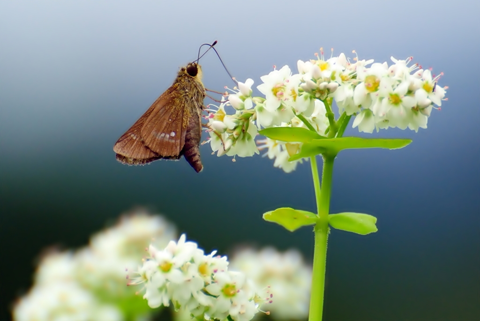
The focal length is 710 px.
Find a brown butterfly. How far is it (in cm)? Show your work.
Pixel: (168, 124)
Opposite edges: (136, 164), (214, 43)
Span in pixels = sqrt((214 - 136)**2 + (164 - 43)**2) = 144 px
Real span ~ 2.4 cm
Depth = focal length * real span / span in pixels = 710 * 2.4 / 144 = 11.8 cm
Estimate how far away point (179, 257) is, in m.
0.084
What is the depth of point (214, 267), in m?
0.083
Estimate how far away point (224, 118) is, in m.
0.093
